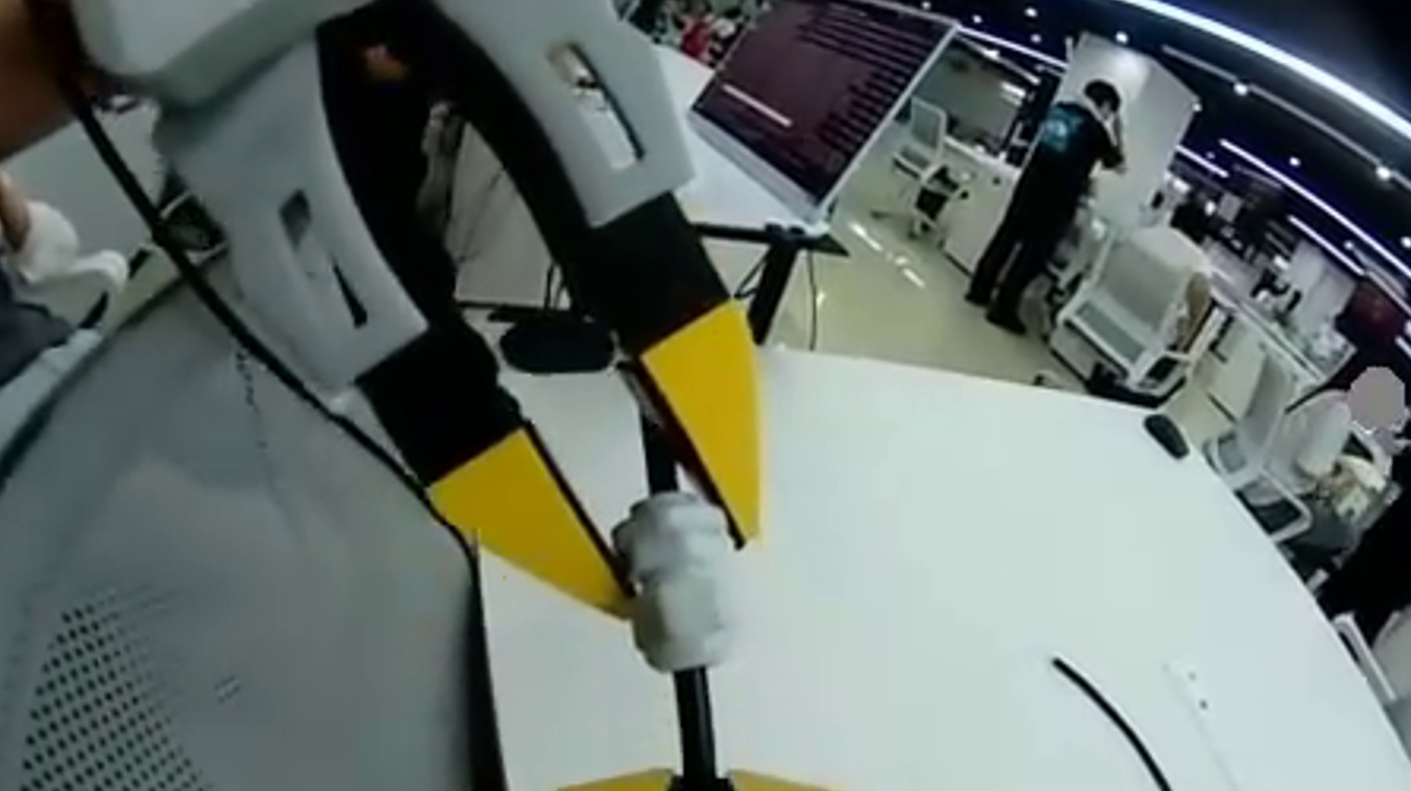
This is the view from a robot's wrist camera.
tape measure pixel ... No tape measure in view.
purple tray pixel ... No purple tray visible.
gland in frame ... YES.
